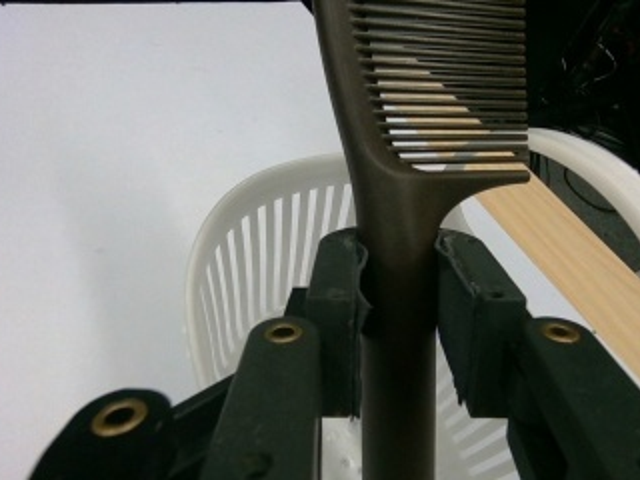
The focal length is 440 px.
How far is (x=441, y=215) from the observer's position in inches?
3.68

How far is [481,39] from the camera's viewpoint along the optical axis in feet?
0.312

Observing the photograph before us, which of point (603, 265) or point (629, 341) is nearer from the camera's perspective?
point (629, 341)

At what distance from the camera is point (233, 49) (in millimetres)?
368

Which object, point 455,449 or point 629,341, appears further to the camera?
point 629,341

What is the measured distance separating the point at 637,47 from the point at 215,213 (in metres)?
1.856

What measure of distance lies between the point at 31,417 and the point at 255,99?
0.240 m

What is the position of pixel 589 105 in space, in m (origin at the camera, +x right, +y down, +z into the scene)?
(1.023, -0.515, 1.557)

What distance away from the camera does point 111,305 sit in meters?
0.210

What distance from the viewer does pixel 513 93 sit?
9.5cm

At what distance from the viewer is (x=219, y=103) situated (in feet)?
1.048

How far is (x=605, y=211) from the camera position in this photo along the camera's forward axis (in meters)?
1.352

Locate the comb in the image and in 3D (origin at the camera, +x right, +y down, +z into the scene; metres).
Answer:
(409,151), at (0.020, -0.020, 0.094)

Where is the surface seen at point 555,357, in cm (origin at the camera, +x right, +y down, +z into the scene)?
(3.5, 1.7, 6.1)

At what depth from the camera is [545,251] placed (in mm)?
282

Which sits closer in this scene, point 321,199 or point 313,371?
point 313,371

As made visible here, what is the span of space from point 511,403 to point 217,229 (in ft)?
0.302

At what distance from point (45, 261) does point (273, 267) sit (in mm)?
124
